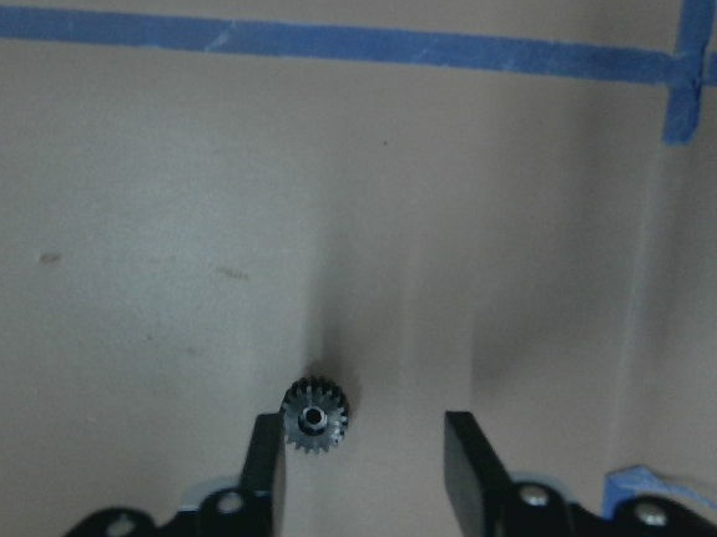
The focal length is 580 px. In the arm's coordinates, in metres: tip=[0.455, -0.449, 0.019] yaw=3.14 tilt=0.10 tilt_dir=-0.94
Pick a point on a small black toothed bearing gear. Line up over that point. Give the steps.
Small black toothed bearing gear: at (313, 403)
Spot straight below the gripper: (362, 413)
Gap right in the image ≈ -0.014 m
Gap up in the image ≈ 0.007 m
Image right, in the arm's axes = (cos(yaw), sin(yaw)) = (cos(3.14), sin(3.14)) = (-1.000, 0.002)
Image up, in the arm's axes = (-sin(yaw), cos(yaw)) = (-0.002, -1.000)
Move = gap right · image right + gap up · image up = -0.014 · (-1.000, 0.002) + 0.007 · (-0.002, -1.000) = (0.014, -0.007) m
New position = tip + move = (0.455, -0.449) + (0.014, -0.007) = (0.469, -0.456) m
Distance to move = √(0.014² + (-0.007)²) = 0.016 m
Already lined up (within 0.02 m)? 0.016 < 0.02, so yes
